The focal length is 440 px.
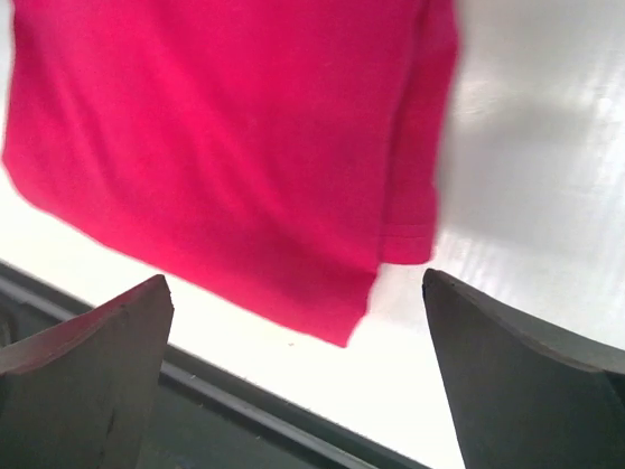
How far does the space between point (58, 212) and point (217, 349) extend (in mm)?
139

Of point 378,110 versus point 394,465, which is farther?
point 394,465

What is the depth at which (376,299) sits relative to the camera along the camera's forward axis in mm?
221

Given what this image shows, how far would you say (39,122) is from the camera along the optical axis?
0.26m

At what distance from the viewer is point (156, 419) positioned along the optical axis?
12.79 inches

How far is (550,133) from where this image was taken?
0.17 m

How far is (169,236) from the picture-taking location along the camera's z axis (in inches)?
9.90

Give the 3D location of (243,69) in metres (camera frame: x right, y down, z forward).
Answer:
(-0.033, -0.078, 0.206)

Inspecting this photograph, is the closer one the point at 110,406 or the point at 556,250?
the point at 110,406

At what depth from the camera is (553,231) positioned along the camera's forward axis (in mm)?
178

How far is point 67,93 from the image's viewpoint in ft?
0.82

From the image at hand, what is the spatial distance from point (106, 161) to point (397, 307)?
0.602 ft

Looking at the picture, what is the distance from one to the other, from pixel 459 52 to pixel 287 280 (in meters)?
0.13

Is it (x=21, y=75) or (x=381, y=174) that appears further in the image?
(x=21, y=75)

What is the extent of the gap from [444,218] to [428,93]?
5.5 centimetres

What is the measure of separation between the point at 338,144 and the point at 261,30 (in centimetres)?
6.3

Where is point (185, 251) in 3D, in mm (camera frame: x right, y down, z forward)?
(-74, 10, 251)

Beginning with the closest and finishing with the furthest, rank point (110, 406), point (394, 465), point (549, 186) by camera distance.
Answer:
1. point (110, 406)
2. point (549, 186)
3. point (394, 465)

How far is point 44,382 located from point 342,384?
0.19 meters

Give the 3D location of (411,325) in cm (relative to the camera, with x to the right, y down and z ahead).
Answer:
(4.9, 4.5, 21.7)

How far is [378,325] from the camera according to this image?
0.738ft

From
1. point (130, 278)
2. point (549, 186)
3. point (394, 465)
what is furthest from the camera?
point (130, 278)

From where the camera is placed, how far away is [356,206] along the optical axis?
0.20 metres
